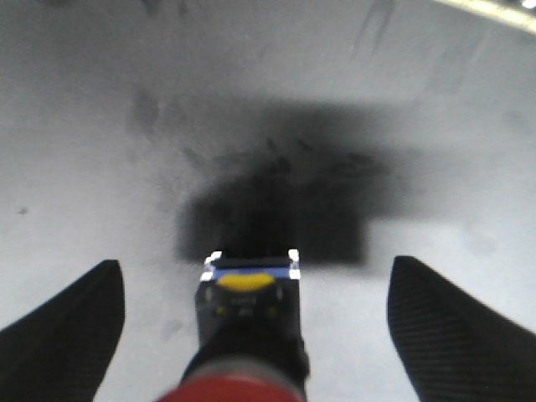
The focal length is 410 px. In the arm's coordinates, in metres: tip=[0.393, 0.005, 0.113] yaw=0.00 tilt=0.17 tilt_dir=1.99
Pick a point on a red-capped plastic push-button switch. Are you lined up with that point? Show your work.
Red-capped plastic push-button switch: at (247, 343)
Going straight down, the gripper lands at: (258, 286)
Gap right in the picture ≈ -0.002 m
Gap up in the picture ≈ -0.008 m
Picture right, in the arm's axes = (cos(yaw), sin(yaw)) = (cos(0.00), sin(0.00)) = (1.000, 0.000)
Picture up, in the arm's axes = (-sin(yaw), cos(yaw)) = (0.000, 1.000)
Move = gap right × picture right + gap up × picture up = -0.002 × (1.000, 0.000) + (-0.008) × (0.000, 1.000) = (-0.002, -0.008) m
Goal = tip + move = (0.393, 0.005) + (-0.002, -0.008) = (0.391, -0.003) m
Length of the move = √((-0.002)² + (-0.008)²) = 0.008 m
Lined up (within 0.02 m)? 0.008 < 0.02, so yes
